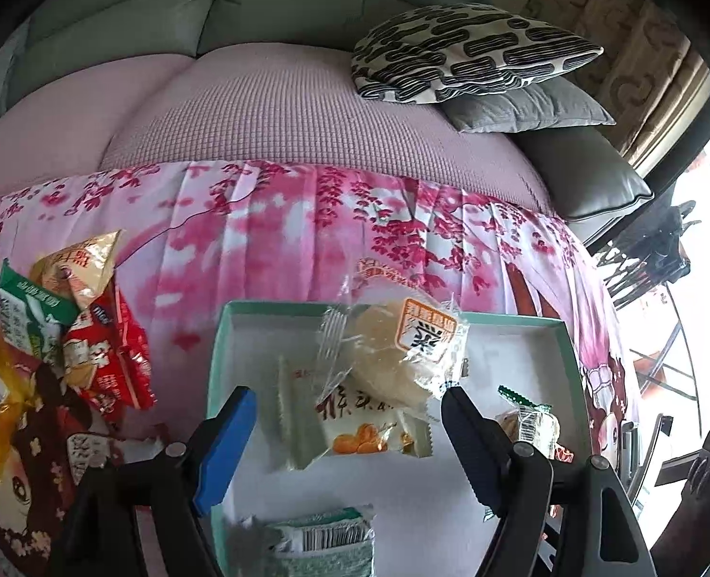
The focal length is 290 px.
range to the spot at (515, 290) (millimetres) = 272
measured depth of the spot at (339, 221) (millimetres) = 243
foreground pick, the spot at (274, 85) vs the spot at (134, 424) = spot at (134, 424)
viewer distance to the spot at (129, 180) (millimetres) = 207
